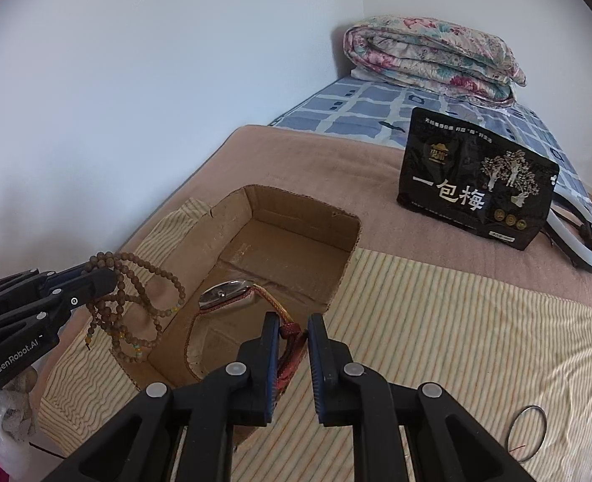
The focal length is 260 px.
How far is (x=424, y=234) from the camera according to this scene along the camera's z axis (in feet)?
1.07

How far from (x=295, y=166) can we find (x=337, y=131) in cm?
19.2

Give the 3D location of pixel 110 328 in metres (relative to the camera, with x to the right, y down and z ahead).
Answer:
(-0.142, 0.066, 0.152)

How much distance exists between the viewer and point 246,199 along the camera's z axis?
33.8 cm

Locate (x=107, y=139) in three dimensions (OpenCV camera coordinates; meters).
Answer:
(-0.294, -0.164, 0.304)

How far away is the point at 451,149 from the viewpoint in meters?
0.28

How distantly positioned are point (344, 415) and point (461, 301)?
26.4cm

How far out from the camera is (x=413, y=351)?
227 mm

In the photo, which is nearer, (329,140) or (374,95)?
(329,140)

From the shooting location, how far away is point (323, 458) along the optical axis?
169 mm

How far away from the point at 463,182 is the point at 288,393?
33.4 cm

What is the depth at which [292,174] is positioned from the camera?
1.450 ft

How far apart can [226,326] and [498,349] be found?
30.8 centimetres

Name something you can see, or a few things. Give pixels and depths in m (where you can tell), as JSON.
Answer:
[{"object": "bangle", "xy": [530, 425]}, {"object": "beads", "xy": [149, 278]}, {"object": "ring light", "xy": [581, 232]}, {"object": "wristwatch", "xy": [224, 293], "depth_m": 0.132}]

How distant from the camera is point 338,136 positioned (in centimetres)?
54.6

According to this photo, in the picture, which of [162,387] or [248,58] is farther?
[248,58]

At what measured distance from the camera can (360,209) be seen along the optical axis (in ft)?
1.22

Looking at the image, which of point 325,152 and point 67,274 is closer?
point 67,274
